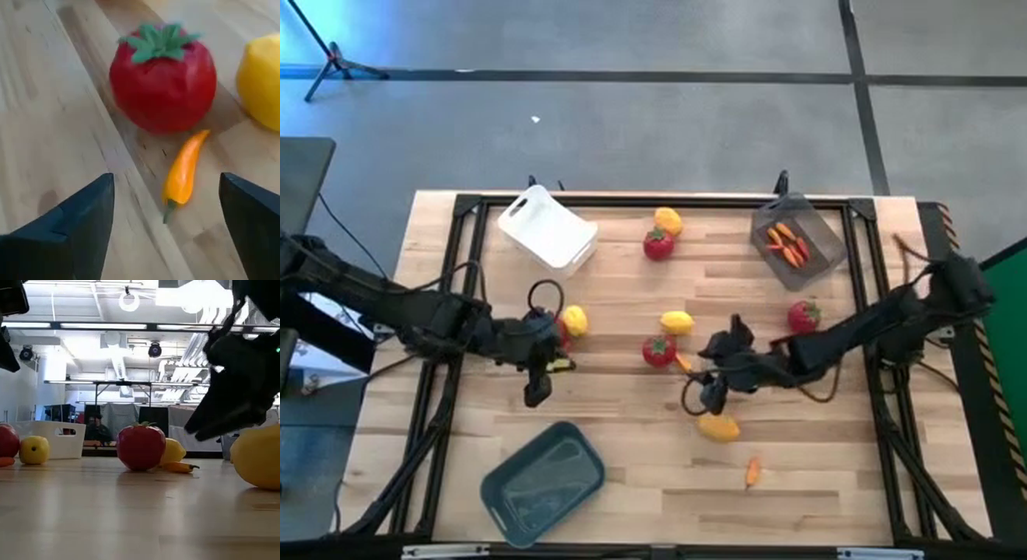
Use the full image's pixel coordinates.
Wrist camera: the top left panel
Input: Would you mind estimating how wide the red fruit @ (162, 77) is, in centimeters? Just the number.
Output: 6.3
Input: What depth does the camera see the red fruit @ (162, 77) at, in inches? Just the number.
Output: 5.1
